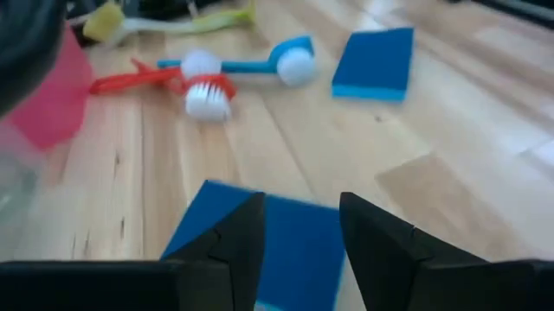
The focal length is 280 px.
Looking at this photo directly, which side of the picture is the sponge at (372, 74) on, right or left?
right

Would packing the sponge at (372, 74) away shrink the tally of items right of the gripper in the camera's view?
yes

